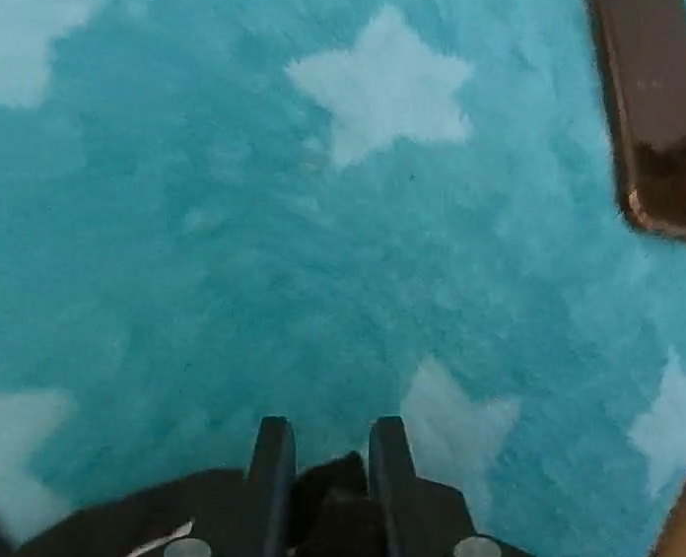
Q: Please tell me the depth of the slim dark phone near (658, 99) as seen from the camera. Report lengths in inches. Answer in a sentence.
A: The slim dark phone near (658, 99) sits 9.1 inches from the camera.
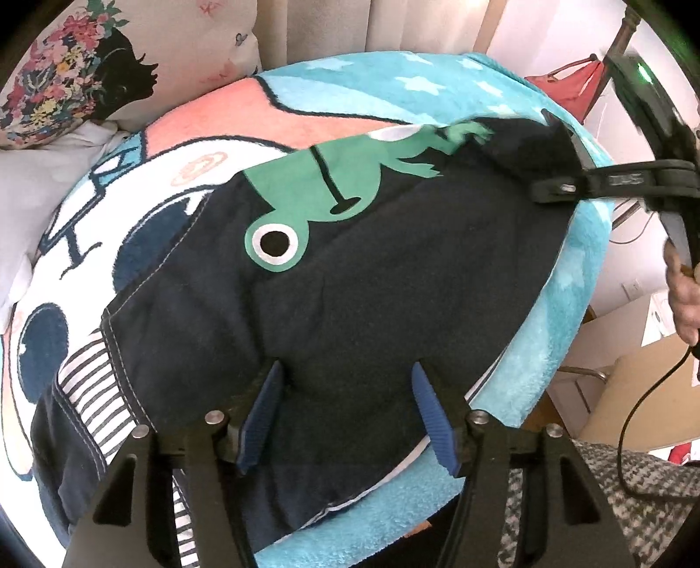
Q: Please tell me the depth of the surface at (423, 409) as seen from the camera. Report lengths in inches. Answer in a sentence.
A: The surface at (423, 409) sits 3.8 inches from the camera.
